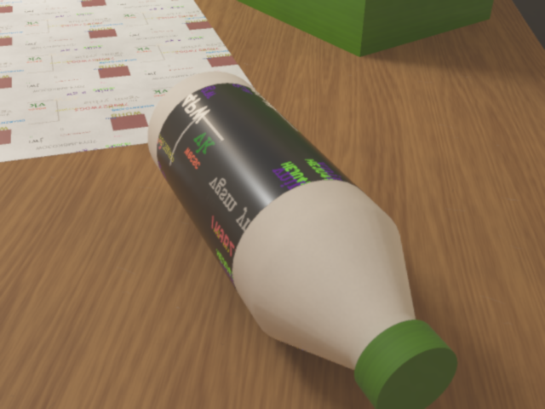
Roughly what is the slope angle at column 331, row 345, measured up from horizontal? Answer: 89 degrees.
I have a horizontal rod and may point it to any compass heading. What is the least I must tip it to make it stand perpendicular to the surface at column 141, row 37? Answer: 90 degrees.
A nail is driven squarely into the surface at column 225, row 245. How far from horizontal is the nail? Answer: 11 degrees.
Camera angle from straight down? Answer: 56 degrees.
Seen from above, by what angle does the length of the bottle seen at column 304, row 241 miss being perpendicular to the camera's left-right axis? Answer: 26 degrees.
